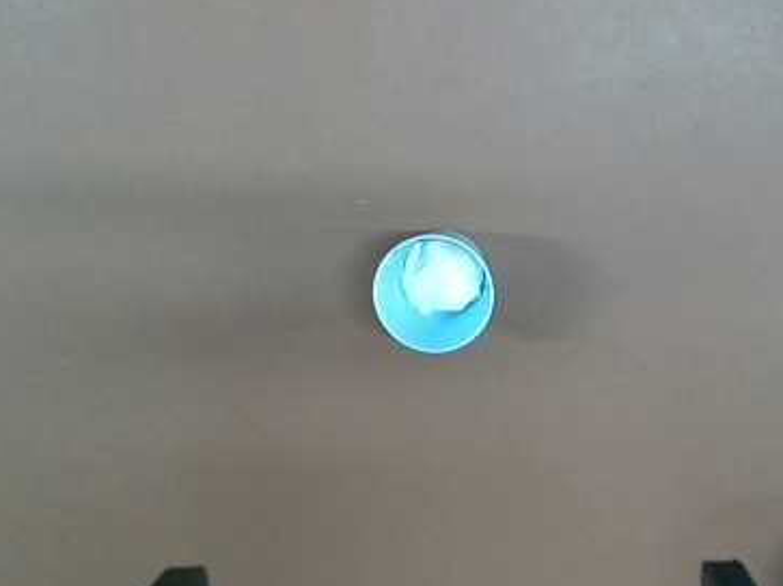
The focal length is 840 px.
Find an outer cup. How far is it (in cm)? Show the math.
Pixel: (430, 332)
Opposite edges: (374, 293), (492, 293)
Span in pixels = 492 − 374 = 118 px
Actual span ≈ 8.3 cm
Distance from the camera = focal length × actual span ÷ span in pixels = 840 × 8.3 ÷ 118 = 59.1 cm
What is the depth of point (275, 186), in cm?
60.0
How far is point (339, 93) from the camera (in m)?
0.584
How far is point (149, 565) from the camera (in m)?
0.670
